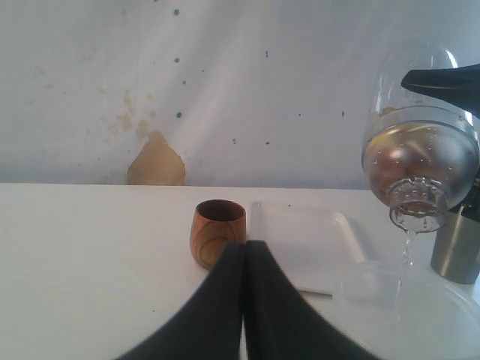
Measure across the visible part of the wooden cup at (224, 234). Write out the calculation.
True size ≈ 6.1 cm
Edge pixels: (190, 234), (245, 234)
Size in the image = 245 - 190 = 55 px
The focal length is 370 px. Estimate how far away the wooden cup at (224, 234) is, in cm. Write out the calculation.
Depth = focal length × true size / size in the image = 370 × 6.1 / 55 = 41.0 cm
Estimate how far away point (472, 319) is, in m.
0.375
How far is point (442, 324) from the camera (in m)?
0.365
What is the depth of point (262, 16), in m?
0.569
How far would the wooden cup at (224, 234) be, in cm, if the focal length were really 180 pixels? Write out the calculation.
Depth = focal length × true size / size in the image = 180 × 6.1 / 55 = 20.0 cm
